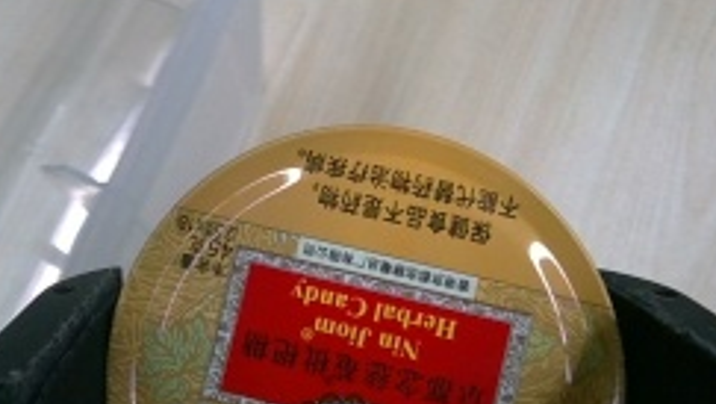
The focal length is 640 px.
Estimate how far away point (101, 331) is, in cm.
8.5
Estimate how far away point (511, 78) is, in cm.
24.2
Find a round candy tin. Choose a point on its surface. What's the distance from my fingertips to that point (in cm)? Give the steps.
Where the fingertips would meet: pixel (352, 311), depth ≈ 11.4 cm
Round candy tin: pixel (363, 393), depth ≈ 8.1 cm
Forward = object depth − fingertip depth = 8.1 − 11.4 = -3.3 cm
Right of the fingertips ≈ -0.1 cm
Down from the fingertips ≈ 0.8 cm
Total distance = √(forward² + right² + down²) = √((-3.3)² + (-0.1)² + 0.8²) = 3.4 cm
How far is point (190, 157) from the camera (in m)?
0.233
